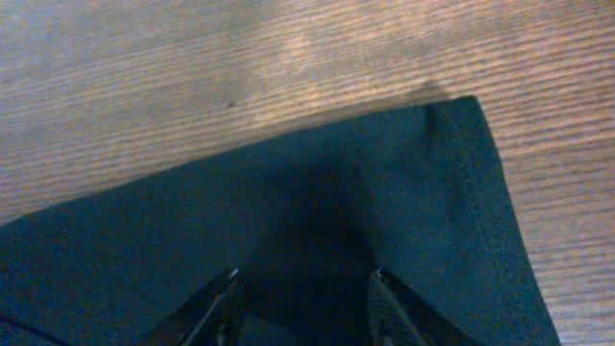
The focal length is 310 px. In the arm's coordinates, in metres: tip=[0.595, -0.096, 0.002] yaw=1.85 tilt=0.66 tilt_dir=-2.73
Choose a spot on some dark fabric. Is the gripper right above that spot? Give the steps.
Dark fabric: at (370, 191)
Where the gripper would land: (307, 282)
Gap right in the picture: about 0.021 m
Gap up in the picture: about 0.030 m
Picture right, in the arm's axes = (cos(yaw), sin(yaw)) = (cos(1.85), sin(1.85)) = (-0.276, 0.961)
Picture up, in the arm's axes = (-sin(yaw), cos(yaw)) = (-0.961, -0.276)
Move = gap right * picture right + gap up * picture up = 0.021 * (-0.276, 0.961) + 0.030 * (-0.961, -0.276) = (-0.035, 0.012) m
Target = tip + move = (0.595, -0.096) + (-0.035, 0.012) = (0.560, -0.084) m
Length of the move = sqrt((-0.035)^2 + 0.012^2) = 0.037 m
Lined up (within 0.02 m)? 0.037 >= 0.02, so no
